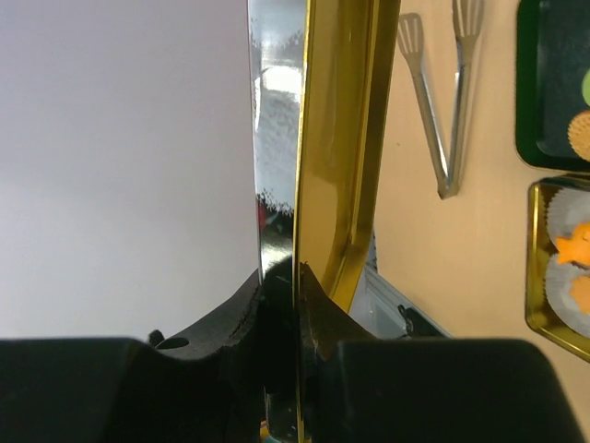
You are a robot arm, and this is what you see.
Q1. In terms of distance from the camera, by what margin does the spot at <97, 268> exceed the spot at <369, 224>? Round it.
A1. 48 cm

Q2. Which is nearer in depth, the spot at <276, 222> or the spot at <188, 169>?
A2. the spot at <276, 222>

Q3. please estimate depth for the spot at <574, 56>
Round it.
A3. 33 cm

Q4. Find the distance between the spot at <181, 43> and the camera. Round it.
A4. 65 cm

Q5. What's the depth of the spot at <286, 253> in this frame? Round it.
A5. 11 cm

